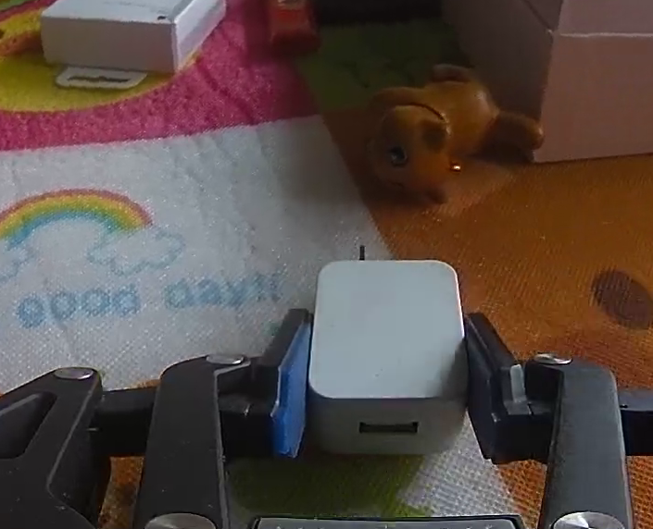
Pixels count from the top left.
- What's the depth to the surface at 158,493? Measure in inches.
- Roughly 2.8 inches from the viewpoint.
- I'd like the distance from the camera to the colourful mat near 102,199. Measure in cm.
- Roughly 21.8 centimeters.
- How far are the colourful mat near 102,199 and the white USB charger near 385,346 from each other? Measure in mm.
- Straight line: 125 millimeters.
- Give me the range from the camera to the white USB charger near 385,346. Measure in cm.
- 13.4 centimeters or so.
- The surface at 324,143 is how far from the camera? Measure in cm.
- Estimated at 24.5 centimeters.
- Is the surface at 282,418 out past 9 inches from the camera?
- no
